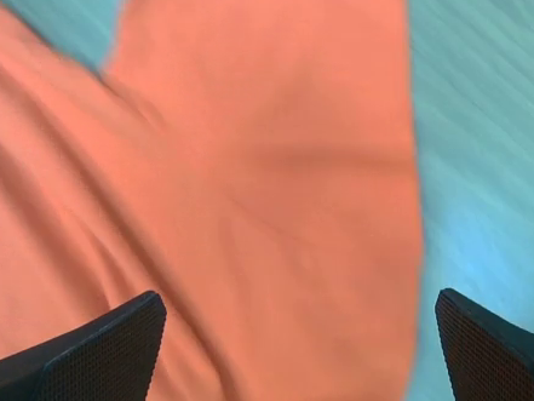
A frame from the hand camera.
range to the cloth seen at column 233, row 176: 26.9 centimeters
the cloth seen at column 233, row 176 left-right relation to gripper: left
